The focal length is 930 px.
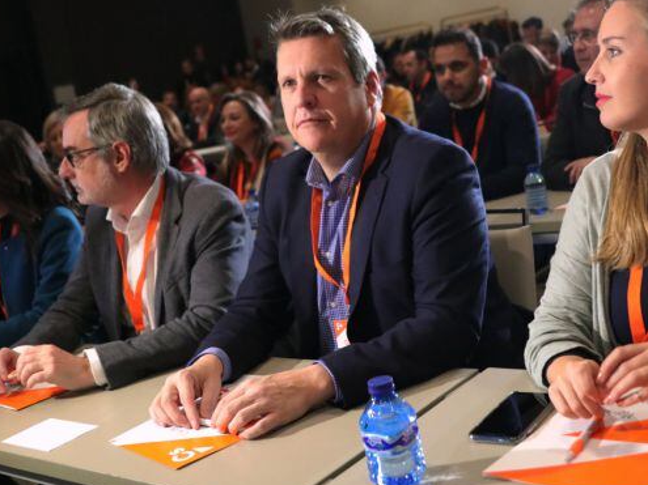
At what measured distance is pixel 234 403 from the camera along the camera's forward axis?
1730mm

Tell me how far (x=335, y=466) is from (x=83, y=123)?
4.49ft

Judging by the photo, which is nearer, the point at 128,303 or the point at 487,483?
the point at 487,483

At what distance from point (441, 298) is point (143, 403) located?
0.68 meters

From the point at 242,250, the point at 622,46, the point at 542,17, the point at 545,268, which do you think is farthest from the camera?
the point at 542,17

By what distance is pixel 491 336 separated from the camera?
211cm

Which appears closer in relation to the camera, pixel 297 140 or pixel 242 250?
pixel 297 140

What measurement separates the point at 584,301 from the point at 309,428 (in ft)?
1.82

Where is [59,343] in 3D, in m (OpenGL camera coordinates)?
(-0.73, -0.28, -2.64)

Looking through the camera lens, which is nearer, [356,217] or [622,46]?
[622,46]

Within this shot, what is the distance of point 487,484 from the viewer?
1357 mm

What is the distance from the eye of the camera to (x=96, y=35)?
13558 millimetres

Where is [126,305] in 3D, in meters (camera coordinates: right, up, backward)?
(-0.55, -0.17, -2.65)

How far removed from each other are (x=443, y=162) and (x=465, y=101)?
7.87 ft

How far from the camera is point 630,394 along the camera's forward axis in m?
1.38

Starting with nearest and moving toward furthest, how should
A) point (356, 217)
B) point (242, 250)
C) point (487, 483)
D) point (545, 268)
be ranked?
1. point (487, 483)
2. point (356, 217)
3. point (242, 250)
4. point (545, 268)

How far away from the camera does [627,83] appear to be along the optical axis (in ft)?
5.22

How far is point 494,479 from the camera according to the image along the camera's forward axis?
1369 mm

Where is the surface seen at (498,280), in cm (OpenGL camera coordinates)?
(41, -9, -222)

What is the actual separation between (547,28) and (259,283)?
11.0 metres

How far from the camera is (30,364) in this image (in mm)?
2195

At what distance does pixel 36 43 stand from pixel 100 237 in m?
11.0

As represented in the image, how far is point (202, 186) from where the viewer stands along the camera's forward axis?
2.54m
